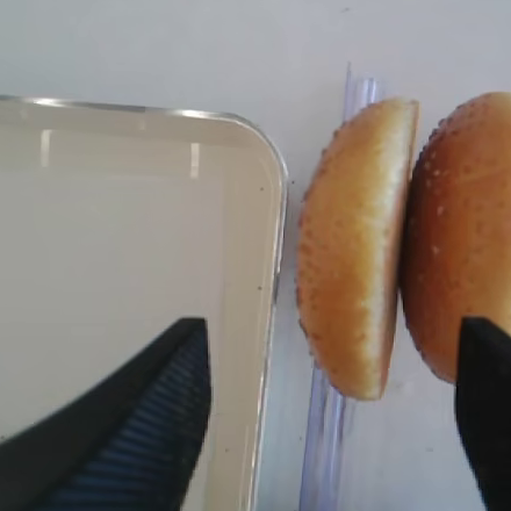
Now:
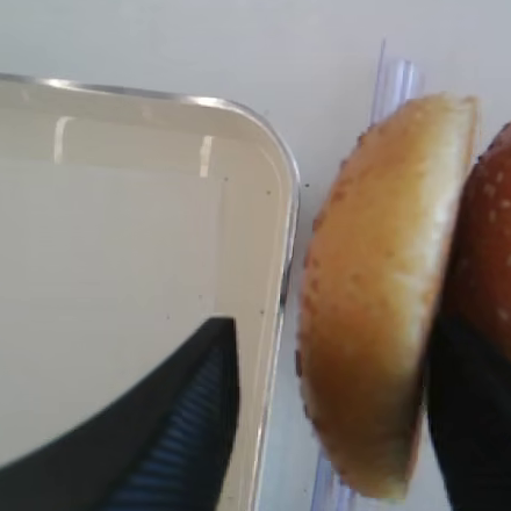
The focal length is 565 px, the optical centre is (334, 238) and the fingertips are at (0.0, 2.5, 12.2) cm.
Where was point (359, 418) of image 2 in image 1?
[344, 320]
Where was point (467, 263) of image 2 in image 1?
[413, 220]
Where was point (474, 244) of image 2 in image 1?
[417, 205]
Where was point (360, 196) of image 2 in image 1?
[338, 169]
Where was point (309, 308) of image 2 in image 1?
[305, 251]
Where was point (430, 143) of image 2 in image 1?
[384, 131]
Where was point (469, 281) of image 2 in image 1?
[414, 233]
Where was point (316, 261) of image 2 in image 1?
[308, 219]
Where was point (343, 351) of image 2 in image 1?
[332, 275]
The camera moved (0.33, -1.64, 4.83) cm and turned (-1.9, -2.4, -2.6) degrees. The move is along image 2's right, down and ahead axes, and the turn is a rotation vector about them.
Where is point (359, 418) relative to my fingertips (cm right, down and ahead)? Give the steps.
In image 1: (344, 320)
Lens distortion: small
Corrected for the turn = (344, 320) rotated by (1.9, 2.4, 2.6) degrees = (364, 302)
Disparity in y = 302 − 418 = -116 px
Pixels from centre = 302 − 238 = 64 px
Depth = (focal length × move down − pixels from centre × move ahead) / disparity = (565 × (-1.64) − 64 × 4.83) / (-116) = (-926.6 − 309.12) / (-116) = -1235.72 / (-116) = 10.7 cm
Right of the camera = (x − centre x) × depth / focal length = (359 − 334) × 10.7 / 565 = 0.5 cm
Down from the camera = (y − centre y) × depth / focal length = (418 − 238) × 10.7 / 565 = 3.4 cm
From the fingertips = (right, down, depth) − fingertips = (0.5, 3.4, 10.7) − (0.0, 2.5, 12.2) = (0.5, 0.9, -1.5) cm
If I closed now, would that point be between the fingertips? yes
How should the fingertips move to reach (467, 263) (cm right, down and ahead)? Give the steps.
In image 1: (413, 220)
Lens distortion: small
Corrected for the turn = (413, 220) rotated by (1.9, 2.4, 2.6) degrees = (439, 205)
Disparity in y = 205 − 263 = -58 px
Pixels from centre = 205 − 238 = -33 px
Depth = (focal length × move down − pixels from centre × move ahead) / disparity = (565 × (-1.64) − (-33) × 4.83) / (-58) = (-926.6 − (-159.39)) / (-58) = -767.21 / (-58) = 13.2 cm
Right of the camera = (x − centre x) × depth / focal length = (467 − 334) × 13.2 / 565 = 3.1 cm
Down from the camera = (y − centre y) × depth / focal length = (263 − 238) × 13.2 / 565 = 0.6 cm
From the fingertips = (right, down, depth) − fingertips = (3.1, 0.6, 13.2) − (0.0, 2.5, 12.2) = (3.1, -1.9, 1.0) cm
If I closed now, would that point be between the fingertips? no
